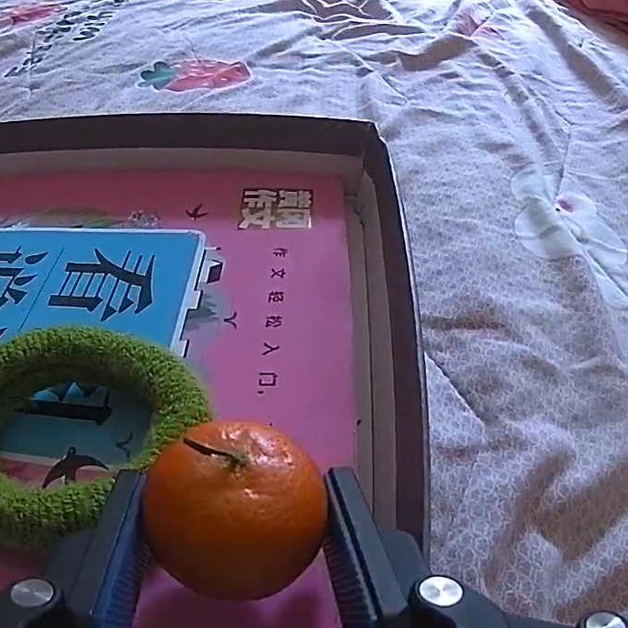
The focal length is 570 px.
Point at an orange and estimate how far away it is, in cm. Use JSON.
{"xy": [236, 495], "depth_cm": 10.0}
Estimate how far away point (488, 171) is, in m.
0.266
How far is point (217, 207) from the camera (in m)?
0.240
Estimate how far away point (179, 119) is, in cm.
25.2
